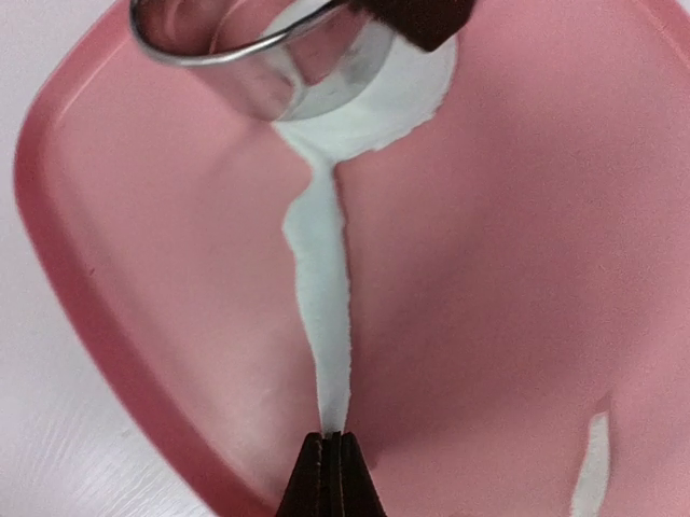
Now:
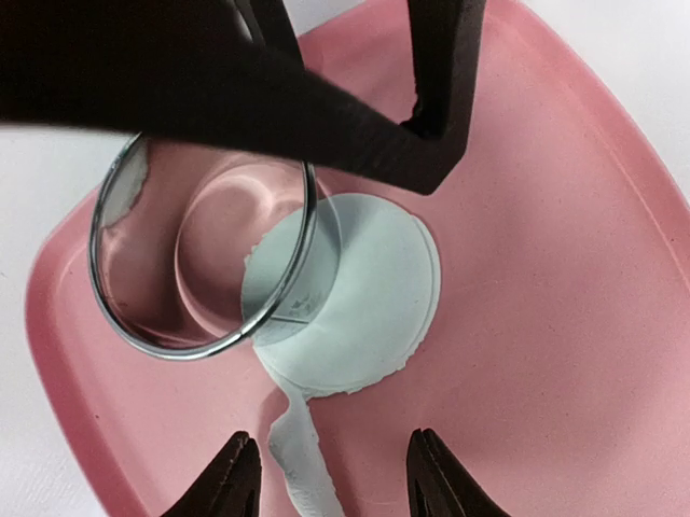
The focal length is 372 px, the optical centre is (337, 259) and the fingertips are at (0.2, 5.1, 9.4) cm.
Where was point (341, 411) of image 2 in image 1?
[365, 173]
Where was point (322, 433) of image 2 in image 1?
[342, 200]
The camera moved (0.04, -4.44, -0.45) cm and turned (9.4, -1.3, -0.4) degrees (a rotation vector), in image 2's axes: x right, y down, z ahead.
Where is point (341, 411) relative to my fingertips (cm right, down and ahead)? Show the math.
Match in image 1: (365, 173)
Lens distortion: small
Without the rotation = (365, 173) rotated by (-9.4, 1.3, 0.4) degrees = (373, 236)
Shift in y = 236 − 411 = -175 px
Pixels from centre = 236 − 259 = -23 px
Depth = (focal length × move down − pixels from centre × move ahead) ÷ shift = (372 × (-4.44) − (-23) × (-0.45)) ÷ (-175) = (-1651.68 − 10.35) ÷ (-175) = -1662.03 ÷ (-175) = 9.5 cm
Right of the camera ≈ 0.1 cm
Down from the camera ≈ 4.1 cm
Offset = (right, down, depth) − fingertips = (0.1, 4.1, 9.5) − (0.2, 5.1, 9.4) = (-0.1, -1.0, 0.1) cm
Between the fingers? maybe
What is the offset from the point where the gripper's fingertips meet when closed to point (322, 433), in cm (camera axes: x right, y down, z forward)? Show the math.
Match in image 1: (342, 200)
Lens distortion: too large to triangulate
Depth ≈ 9.9 cm
Right of the camera ≈ -0.4 cm
Down from the camera ≈ 5.0 cm
Offset = (right, down, depth) − fingertips = (-0.4, 5.0, 9.9) − (0.2, 5.1, 9.4) = (-0.6, -0.1, 0.5) cm
Between the fingers? maybe
